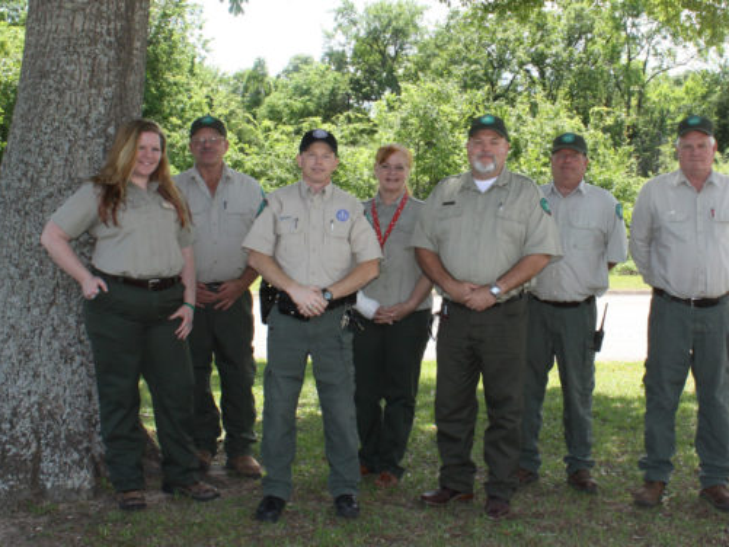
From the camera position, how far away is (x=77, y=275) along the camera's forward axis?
4309mm

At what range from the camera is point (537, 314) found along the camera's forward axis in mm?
5346

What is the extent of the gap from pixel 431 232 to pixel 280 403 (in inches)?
54.6

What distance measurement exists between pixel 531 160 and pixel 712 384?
66.0 ft

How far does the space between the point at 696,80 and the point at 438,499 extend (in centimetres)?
5007

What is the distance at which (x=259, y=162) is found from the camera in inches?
992

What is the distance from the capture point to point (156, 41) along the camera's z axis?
3379 centimetres

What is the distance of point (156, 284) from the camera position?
451 cm

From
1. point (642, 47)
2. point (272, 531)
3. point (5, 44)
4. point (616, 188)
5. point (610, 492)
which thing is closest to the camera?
point (272, 531)

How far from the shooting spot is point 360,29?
55182 mm

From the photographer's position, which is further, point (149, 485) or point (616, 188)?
point (616, 188)

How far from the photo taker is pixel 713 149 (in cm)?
509

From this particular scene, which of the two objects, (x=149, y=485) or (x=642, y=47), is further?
(x=642, y=47)

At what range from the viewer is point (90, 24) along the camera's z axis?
4717 mm

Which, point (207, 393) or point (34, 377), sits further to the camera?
point (207, 393)

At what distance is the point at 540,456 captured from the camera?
5.76 meters

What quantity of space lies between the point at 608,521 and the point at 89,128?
12.5ft

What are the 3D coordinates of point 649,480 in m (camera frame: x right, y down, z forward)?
(1.76, 1.28, 5.01)

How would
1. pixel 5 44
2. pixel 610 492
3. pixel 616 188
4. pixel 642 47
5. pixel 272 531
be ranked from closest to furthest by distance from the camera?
pixel 272 531, pixel 610 492, pixel 616 188, pixel 5 44, pixel 642 47

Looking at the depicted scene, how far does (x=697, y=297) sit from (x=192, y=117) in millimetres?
33274

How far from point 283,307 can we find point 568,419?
2.09m

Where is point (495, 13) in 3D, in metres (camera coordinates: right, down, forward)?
(1.58, -3.13, 9.73)

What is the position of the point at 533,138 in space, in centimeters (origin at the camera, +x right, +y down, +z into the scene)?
(542, -433, 2598)
